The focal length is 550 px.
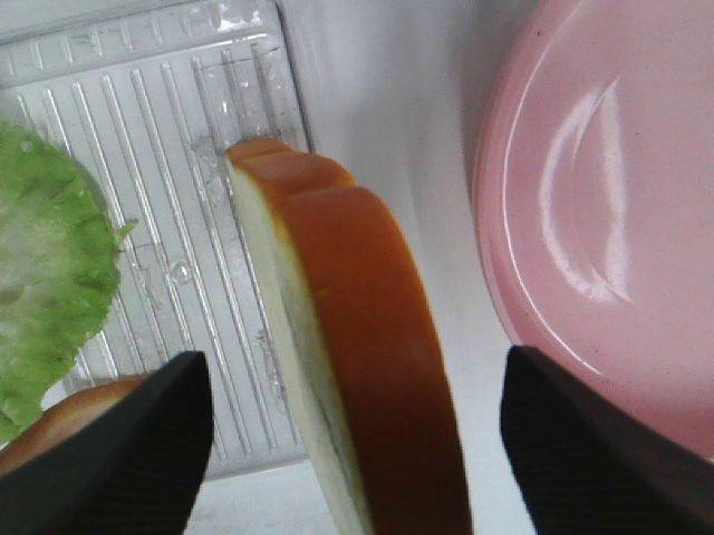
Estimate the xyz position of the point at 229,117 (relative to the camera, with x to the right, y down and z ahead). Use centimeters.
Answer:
(-4.6, -4.6, 20.4)

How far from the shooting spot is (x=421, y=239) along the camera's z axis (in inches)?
8.58

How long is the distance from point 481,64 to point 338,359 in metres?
0.153

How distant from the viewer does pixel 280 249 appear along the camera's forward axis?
0.101 metres

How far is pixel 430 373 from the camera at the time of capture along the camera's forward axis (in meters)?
0.087

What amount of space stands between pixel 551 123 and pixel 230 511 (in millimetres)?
210

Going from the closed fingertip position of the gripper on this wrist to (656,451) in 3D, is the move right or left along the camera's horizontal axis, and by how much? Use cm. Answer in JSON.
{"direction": "right", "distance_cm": 4.2}

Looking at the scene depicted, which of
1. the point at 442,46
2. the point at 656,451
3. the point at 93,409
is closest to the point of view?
the point at 656,451

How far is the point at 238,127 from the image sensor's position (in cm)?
20.5

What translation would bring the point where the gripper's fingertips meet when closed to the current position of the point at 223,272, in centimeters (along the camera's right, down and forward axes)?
(-5.2, -2.0, 9.7)

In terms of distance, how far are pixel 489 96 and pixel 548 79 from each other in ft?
0.069

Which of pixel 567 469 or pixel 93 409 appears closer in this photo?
pixel 567 469

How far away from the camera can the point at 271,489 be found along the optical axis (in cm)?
24.3

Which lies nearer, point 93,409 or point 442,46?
point 442,46

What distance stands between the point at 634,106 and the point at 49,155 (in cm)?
21.3

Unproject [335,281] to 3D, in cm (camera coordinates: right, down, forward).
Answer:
(-0.3, 0.6, 8.6)

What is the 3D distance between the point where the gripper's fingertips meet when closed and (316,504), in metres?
0.150

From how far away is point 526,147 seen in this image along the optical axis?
20.0 centimetres

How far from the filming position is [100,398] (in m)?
0.224

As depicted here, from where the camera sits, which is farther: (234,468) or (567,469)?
(234,468)

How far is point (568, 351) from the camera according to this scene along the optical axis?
221 millimetres

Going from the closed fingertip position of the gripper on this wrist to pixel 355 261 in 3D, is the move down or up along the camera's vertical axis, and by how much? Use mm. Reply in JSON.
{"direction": "up", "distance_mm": 29}

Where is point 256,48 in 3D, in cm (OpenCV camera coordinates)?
(-3.5, -7.0, 19.8)

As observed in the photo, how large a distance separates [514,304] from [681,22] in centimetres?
11.5

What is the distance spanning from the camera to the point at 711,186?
0.689ft

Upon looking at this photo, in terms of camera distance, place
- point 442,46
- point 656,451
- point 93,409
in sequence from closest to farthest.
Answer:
point 656,451, point 442,46, point 93,409

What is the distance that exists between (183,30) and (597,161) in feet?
0.517
